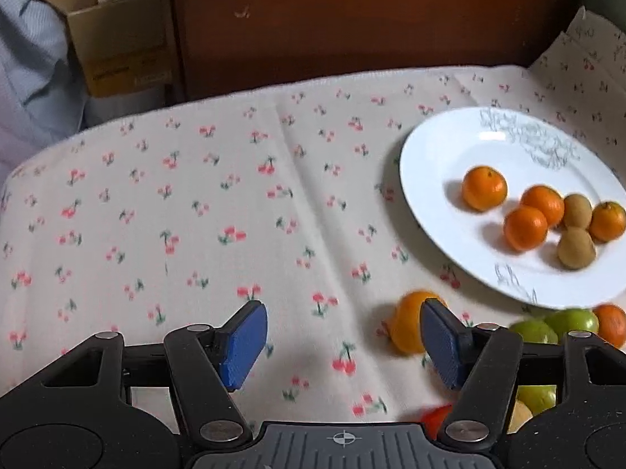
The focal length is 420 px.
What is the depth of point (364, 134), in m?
0.338
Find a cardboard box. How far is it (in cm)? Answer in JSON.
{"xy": [118, 39], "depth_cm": 42.9}
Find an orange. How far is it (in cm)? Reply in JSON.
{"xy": [483, 188], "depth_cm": 27.5}
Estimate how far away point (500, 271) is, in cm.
24.3
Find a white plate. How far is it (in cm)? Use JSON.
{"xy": [524, 148], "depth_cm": 34.3}
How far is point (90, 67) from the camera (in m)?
0.446
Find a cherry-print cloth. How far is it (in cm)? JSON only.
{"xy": [146, 226], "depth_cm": 25.7}
